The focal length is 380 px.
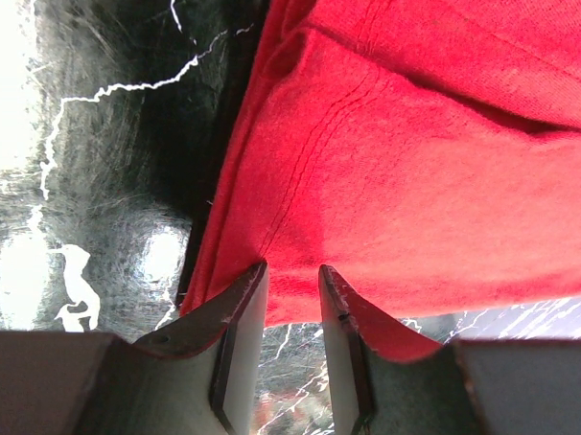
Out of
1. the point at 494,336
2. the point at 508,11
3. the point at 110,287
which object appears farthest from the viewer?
the point at 494,336

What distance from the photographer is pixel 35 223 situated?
105mm

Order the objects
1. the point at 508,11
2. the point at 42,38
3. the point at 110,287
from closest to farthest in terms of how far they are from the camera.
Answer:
the point at 42,38 < the point at 508,11 < the point at 110,287

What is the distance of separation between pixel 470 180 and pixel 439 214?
0.063 ft

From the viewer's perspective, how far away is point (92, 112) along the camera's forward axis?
0.297ft

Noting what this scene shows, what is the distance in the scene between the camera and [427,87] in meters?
0.117

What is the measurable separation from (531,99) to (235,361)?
0.134 metres

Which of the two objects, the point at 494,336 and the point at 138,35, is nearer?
the point at 138,35

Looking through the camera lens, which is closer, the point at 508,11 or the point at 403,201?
the point at 508,11

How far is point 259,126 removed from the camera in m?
0.107

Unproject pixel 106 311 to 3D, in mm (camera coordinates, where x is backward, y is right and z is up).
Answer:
(-139, -69, -35)

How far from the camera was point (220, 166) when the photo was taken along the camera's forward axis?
0.372 feet

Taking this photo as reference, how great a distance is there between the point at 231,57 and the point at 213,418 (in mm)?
80

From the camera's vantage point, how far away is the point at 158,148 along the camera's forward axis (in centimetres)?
10.3

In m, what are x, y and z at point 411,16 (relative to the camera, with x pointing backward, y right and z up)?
(-0.099, 0.032, 0.054)

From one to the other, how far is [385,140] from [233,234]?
6.1 cm

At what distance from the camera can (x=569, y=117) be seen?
0.145 metres

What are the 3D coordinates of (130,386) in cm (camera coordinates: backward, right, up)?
(-3.8, -1.7, -1.8)

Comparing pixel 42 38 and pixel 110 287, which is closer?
pixel 42 38

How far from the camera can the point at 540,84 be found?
0.422 feet

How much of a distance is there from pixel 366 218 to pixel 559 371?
0.395 feet

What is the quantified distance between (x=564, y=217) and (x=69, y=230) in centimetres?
23.9

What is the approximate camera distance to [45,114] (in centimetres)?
8.7
